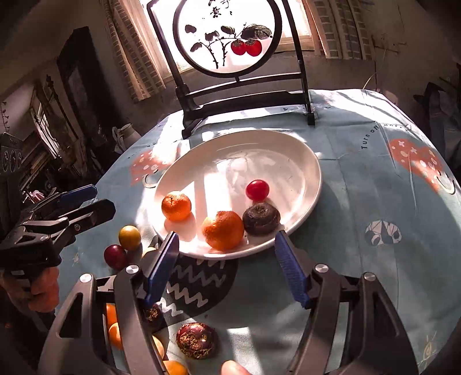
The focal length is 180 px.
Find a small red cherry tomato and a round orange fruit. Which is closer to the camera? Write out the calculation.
Small red cherry tomato: pixel (256, 190), depth ≈ 22.2 cm
Round orange fruit: pixel (223, 232), depth ≈ 17.3 cm
Comparison: 17.3 < 22.2
Closer: round orange fruit
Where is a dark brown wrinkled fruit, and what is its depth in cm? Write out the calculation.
Location: (261, 219)
Edges: (243, 223), (280, 214)
Apparent size = √((280 - 243)² + (223 - 214)²) = 38 px
True size ≈ 4.1 cm
Distance = focal length · true size / apparent size = 180 · 4.1 / 38 = 19.4 cm
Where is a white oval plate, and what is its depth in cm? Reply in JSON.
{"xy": [215, 172], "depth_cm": 31.1}
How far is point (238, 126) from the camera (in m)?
0.428
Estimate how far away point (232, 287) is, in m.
0.169
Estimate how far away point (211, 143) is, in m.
0.346
